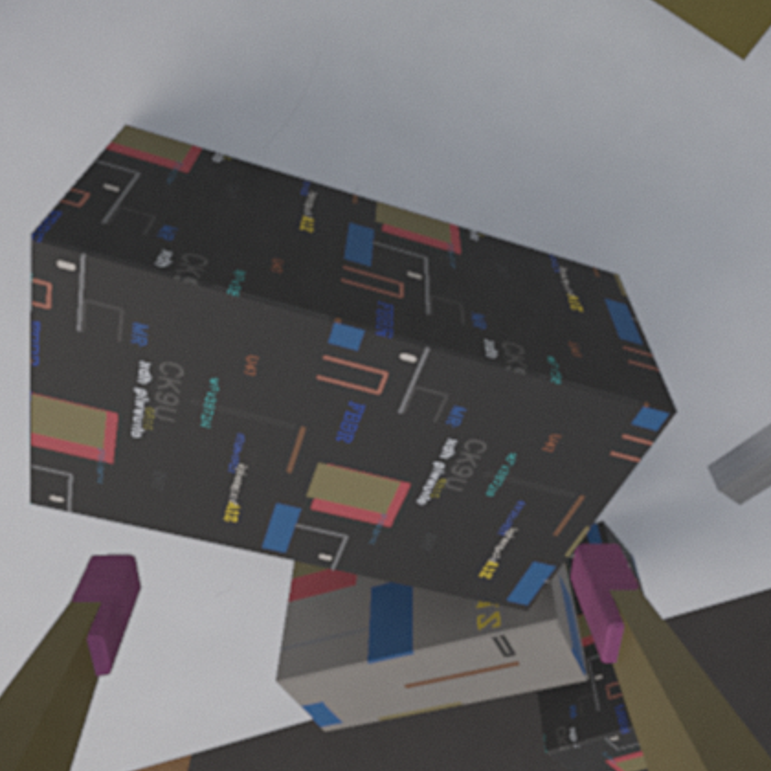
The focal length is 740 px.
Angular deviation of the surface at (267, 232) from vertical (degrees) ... 0
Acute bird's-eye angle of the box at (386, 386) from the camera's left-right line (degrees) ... 17
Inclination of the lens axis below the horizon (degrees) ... 51
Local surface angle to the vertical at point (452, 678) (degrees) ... 90
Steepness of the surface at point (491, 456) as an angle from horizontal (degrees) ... 0
